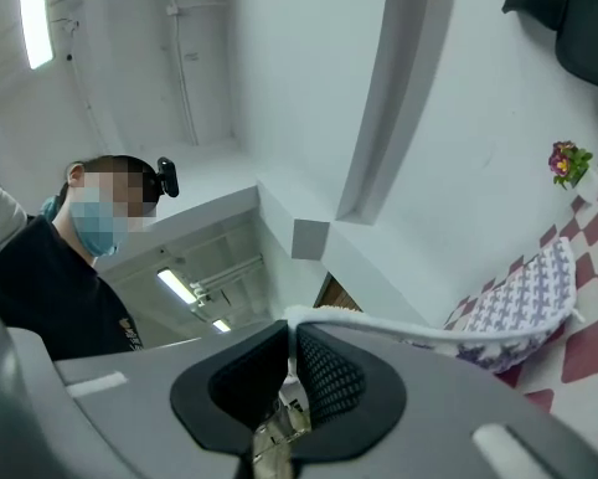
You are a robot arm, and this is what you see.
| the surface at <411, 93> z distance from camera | 53.6 centimetres |
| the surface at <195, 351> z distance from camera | 6.8 centimetres |
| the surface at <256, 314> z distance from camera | 500.2 centimetres |
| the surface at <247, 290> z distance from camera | 416.1 centimetres |
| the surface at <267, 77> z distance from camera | 96.0 centimetres |
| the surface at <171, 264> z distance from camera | 258.6 centimetres |
